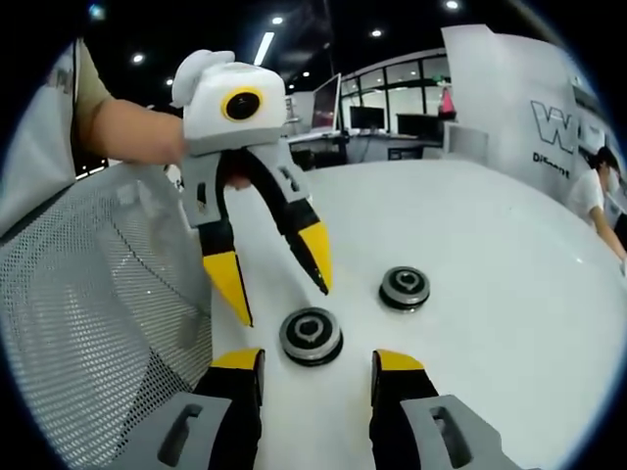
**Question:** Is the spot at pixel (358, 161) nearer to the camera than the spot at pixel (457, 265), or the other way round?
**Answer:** Going with the spot at pixel (457, 265).

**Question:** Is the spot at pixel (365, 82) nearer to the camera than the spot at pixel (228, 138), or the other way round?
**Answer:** Going with the spot at pixel (228, 138).

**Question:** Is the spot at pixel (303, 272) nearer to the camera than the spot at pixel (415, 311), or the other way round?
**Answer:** Going with the spot at pixel (415, 311).

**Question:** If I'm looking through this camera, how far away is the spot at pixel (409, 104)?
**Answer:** The spot at pixel (409, 104) sits about 2.682 meters away.

